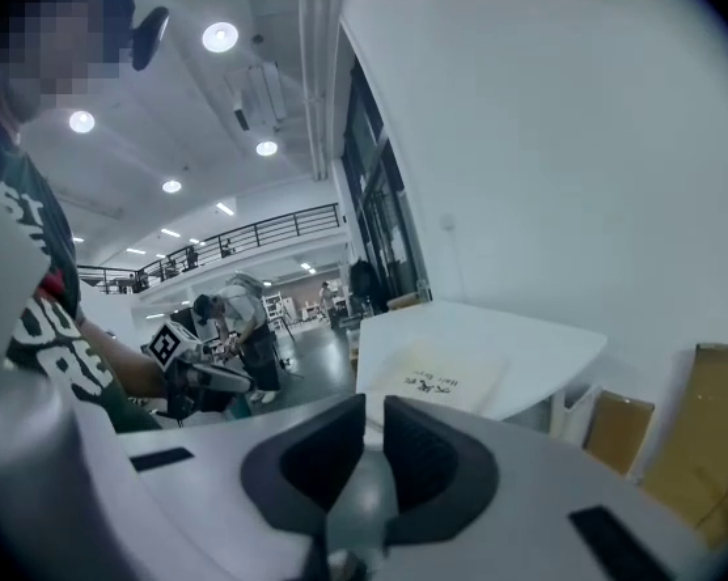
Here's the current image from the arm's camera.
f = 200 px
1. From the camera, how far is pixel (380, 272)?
439 cm.
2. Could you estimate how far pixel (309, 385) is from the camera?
242 cm.
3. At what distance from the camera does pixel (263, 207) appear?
591 cm.
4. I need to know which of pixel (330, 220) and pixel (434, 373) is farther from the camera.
Pixel (330, 220).
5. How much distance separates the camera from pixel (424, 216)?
136 cm.
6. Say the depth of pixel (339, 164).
531 cm.
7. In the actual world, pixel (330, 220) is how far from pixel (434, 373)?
654 cm.
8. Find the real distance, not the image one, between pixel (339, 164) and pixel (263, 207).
283 cm.
